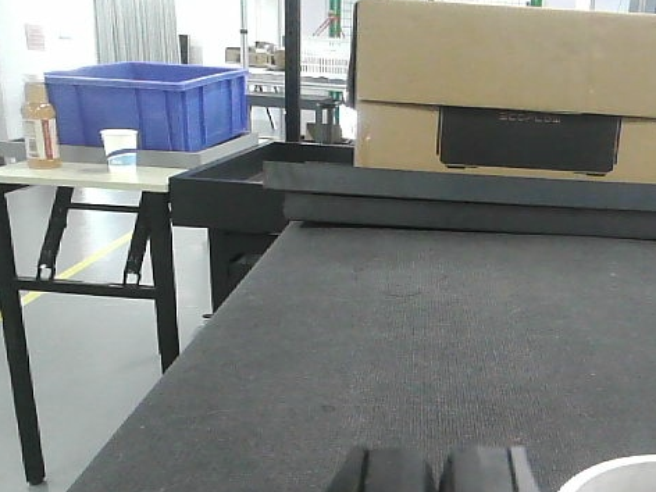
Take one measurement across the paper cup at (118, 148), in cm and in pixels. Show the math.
Physical size ≈ 7.7 cm
Edges: (118, 129), (118, 170)
Size in the image = 170 − 129 = 41 px
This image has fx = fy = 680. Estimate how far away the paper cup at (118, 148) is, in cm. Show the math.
Depth = focal length × physical size ÷ size in the image = 680 × 7.7 ÷ 41 = 127.7 cm
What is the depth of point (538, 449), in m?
0.426
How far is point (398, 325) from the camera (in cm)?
60.7
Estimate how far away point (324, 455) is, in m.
0.411
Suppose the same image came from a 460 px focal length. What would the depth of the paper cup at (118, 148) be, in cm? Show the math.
Depth = focal length × physical size ÷ size in the image = 460 × 7.7 ÷ 41 = 86.4 cm
